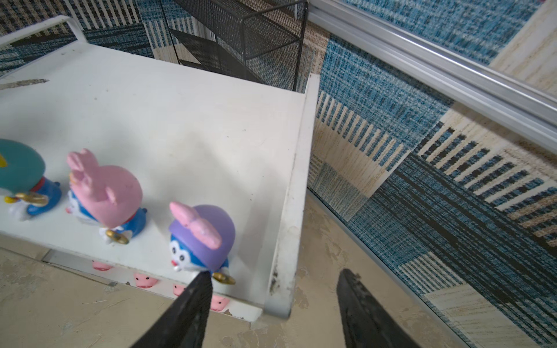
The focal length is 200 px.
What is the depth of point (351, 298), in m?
0.079
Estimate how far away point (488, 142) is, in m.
0.251
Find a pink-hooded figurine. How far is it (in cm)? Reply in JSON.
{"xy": [105, 193], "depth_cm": 8.4}
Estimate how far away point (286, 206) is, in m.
0.112
